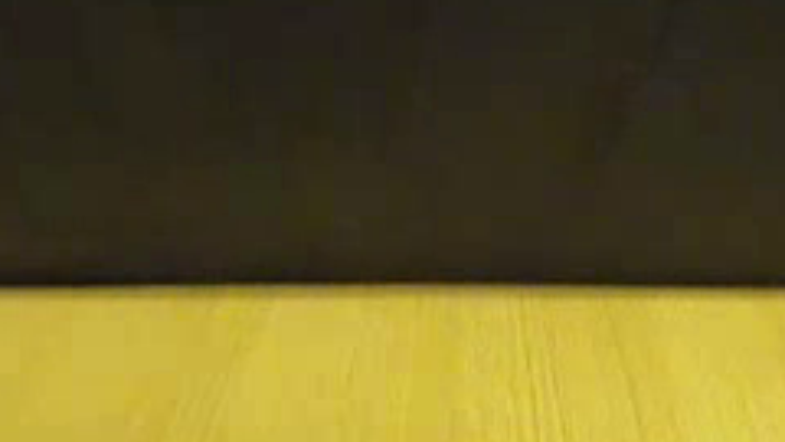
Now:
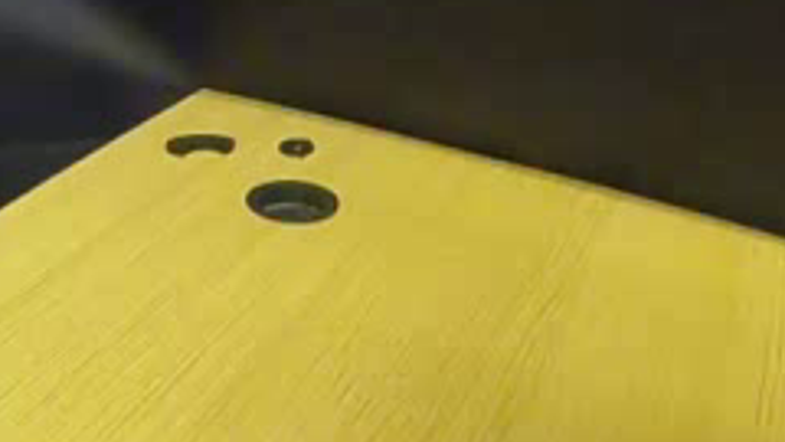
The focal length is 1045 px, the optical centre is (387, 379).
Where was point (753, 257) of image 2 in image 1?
[479, 324]
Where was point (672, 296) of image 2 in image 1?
[368, 431]
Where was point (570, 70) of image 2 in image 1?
[118, 136]
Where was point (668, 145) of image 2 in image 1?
[299, 205]
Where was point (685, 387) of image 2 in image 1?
out of view
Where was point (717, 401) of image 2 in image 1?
out of view
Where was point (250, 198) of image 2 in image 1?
out of view
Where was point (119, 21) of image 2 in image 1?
out of view
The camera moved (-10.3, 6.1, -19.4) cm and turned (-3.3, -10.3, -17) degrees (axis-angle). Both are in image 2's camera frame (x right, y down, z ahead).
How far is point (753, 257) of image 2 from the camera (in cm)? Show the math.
Same point in image 1: (479, 324)
Lens distortion: too large to triangulate
Depth: about 63.5 cm
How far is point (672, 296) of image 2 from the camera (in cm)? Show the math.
Same point in image 1: (368, 431)
Lens distortion: too large to triangulate
Depth: about 57.7 cm
